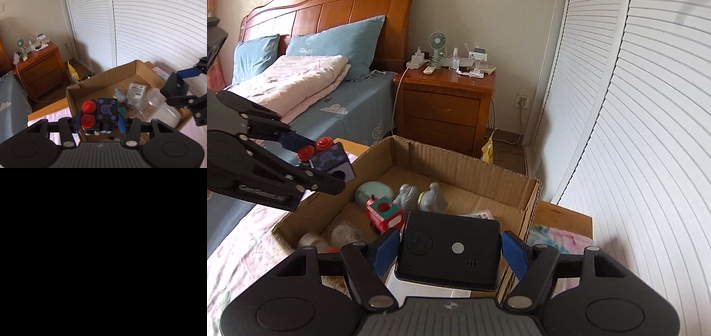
The camera is separated from the point at (88, 11) by 77 cm.
Of the point at (174, 43) and the open cardboard box @ (101, 80), the lower depth value goes to the open cardboard box @ (101, 80).
The point at (107, 112) and the point at (63, 53) differ in depth, and the closer of them is the point at (107, 112).
From the lens, the point at (23, 123) is about 50 cm away.
Looking through the camera, the point at (80, 131) is about 21 cm away.
Going straight from the point at (174, 43) to the open cardboard box @ (101, 80) covers 37 cm.
The direct distance between the point at (88, 11) and the point at (63, 53) works out to 74 cm.
